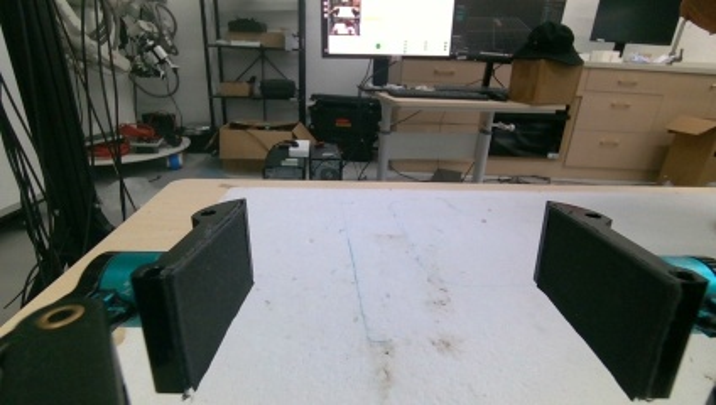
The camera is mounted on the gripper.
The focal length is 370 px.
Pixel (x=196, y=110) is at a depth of 308.8 cm.
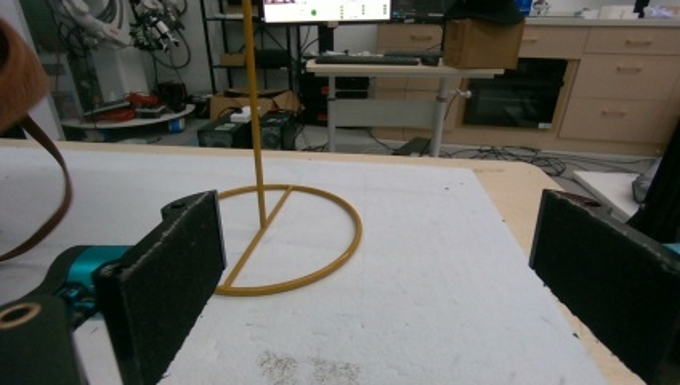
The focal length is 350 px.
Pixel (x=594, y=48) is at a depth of 216.6 cm.
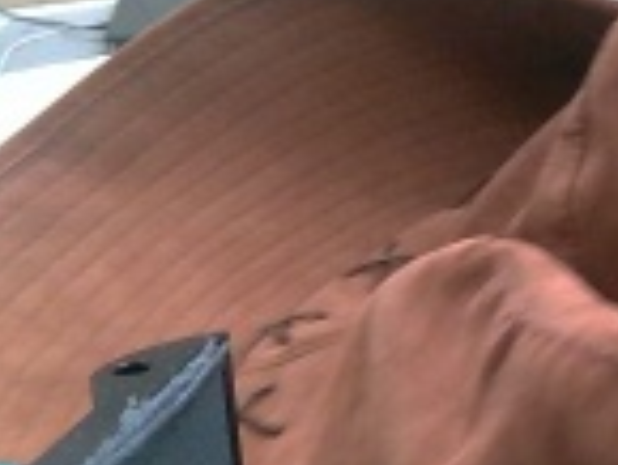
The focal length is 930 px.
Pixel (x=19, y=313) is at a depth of 23.4 cm.
